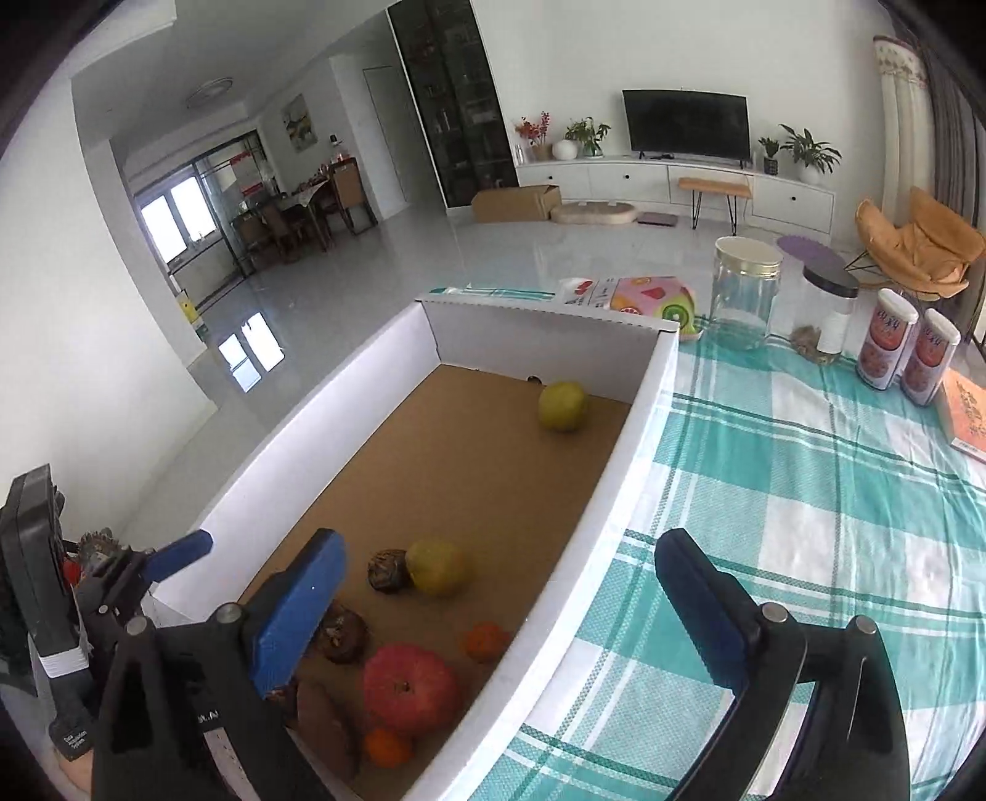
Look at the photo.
**Question:** If the yellow-green round fruit at (562, 404) and the apple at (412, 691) were both pushed rightward across the camera's view, which of the yellow-green round fruit at (562, 404) or the apple would be in the lead?
A: the apple B: the yellow-green round fruit
**Answer:** B: the yellow-green round fruit

**Question:** If the yellow-green round fruit at (562, 404) were knocked directly away from the apple, would it slide toward the left or right edge of the picture?
A: right B: left
**Answer:** A: right

**Question:** Suppose scene points in front of the lens get negative z values. Which object's z is the maximum of the two, the apple or the yellow-green round fruit at (562, 404)?
A: the yellow-green round fruit B: the apple
**Answer:** B: the apple

